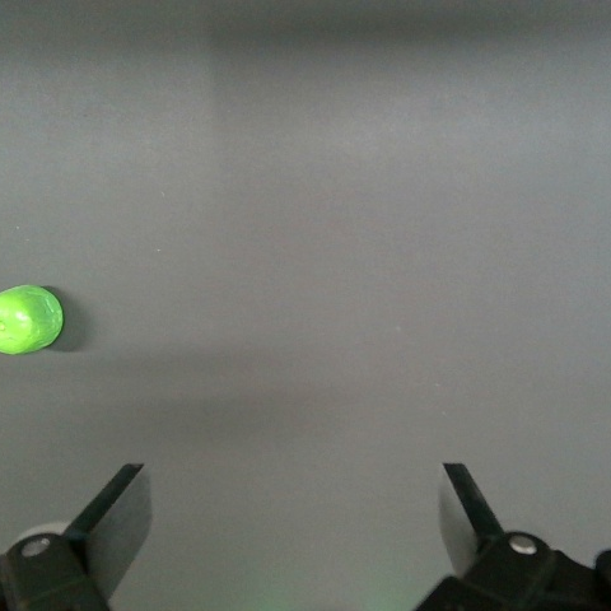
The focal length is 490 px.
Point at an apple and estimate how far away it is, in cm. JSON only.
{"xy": [21, 318], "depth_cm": 51.6}
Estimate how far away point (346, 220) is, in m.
0.56
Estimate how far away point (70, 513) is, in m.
0.64
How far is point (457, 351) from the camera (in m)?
0.59
